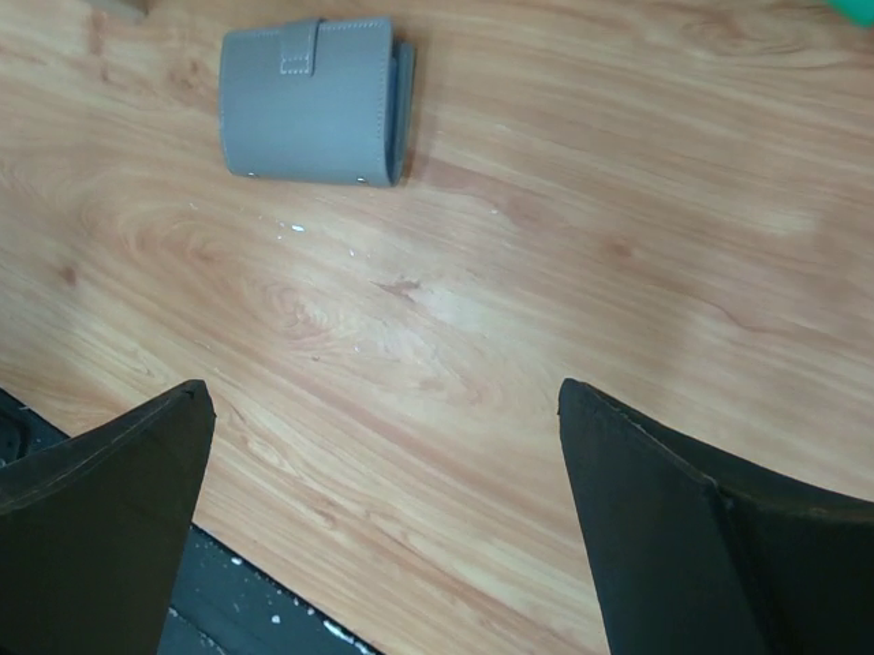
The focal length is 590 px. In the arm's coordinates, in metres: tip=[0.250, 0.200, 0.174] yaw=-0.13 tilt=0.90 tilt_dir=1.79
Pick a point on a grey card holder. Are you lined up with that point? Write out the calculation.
Grey card holder: pixel (316, 74)
Spot straight below the gripper: (505, 344)
Error right in the picture ≈ -0.089 m
Error up in the picture ≈ 0.139 m
Picture right, in the arm's axes = (cos(yaw), sin(yaw)) = (cos(-0.13), sin(-0.13)) = (0.992, -0.130)
Picture up, in the arm's axes = (-sin(yaw), cos(yaw)) = (0.130, 0.992)
Move = error right × picture right + error up × picture up = -0.089 × (0.992, -0.130) + 0.139 × (0.130, 0.992) = (-0.070, 0.149) m
Target = tip + move = (0.250, 0.200) + (-0.070, 0.149) = (0.180, 0.349) m
Length of the move = √((-0.070)² + 0.149²) = 0.165 m
Lined up (within 0.02 m)? 0.165 ≥ 0.02, so no
